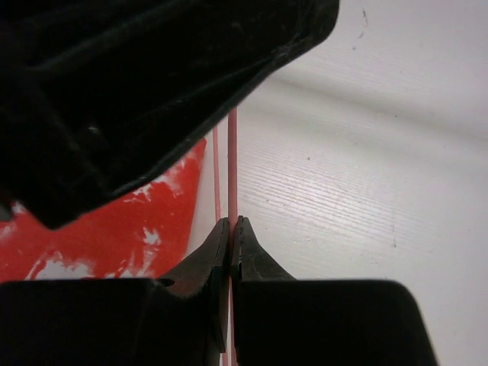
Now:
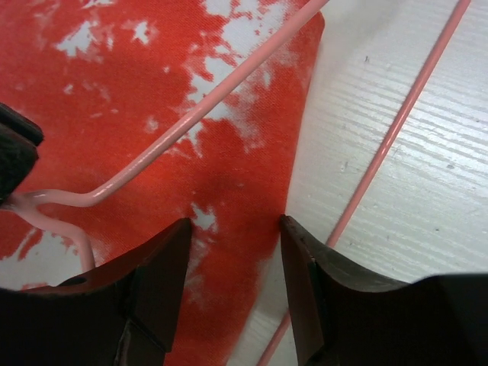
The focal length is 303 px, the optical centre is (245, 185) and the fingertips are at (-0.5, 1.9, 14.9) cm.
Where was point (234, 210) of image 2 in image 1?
[168, 228]
